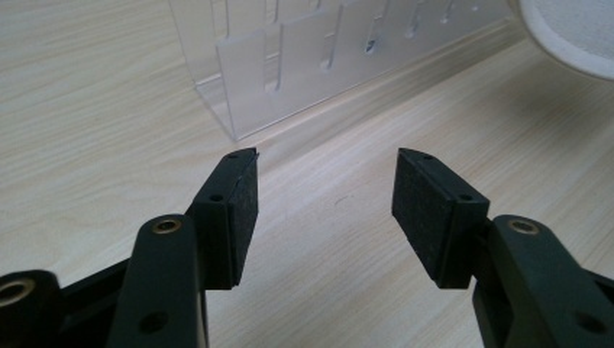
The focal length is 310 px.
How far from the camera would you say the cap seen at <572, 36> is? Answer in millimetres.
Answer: 173 millimetres
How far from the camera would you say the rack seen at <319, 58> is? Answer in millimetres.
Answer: 187 millimetres
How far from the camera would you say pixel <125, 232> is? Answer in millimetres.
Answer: 160 millimetres
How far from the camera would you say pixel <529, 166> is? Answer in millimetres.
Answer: 198 millimetres
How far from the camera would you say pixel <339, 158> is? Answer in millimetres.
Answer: 195 millimetres
